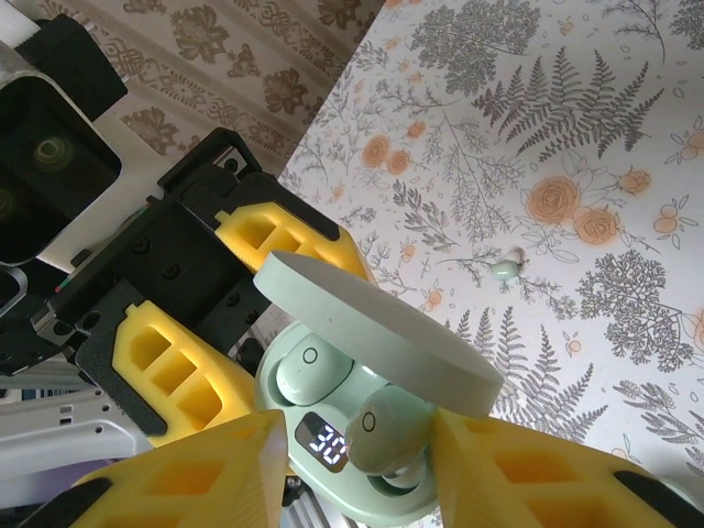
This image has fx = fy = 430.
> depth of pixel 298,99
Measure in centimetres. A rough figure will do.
65
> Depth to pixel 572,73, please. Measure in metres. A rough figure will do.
0.36
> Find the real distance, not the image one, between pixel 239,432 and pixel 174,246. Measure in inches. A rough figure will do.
4
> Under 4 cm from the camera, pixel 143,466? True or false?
false
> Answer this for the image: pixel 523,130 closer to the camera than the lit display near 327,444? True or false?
false
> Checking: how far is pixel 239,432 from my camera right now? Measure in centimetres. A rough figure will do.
8
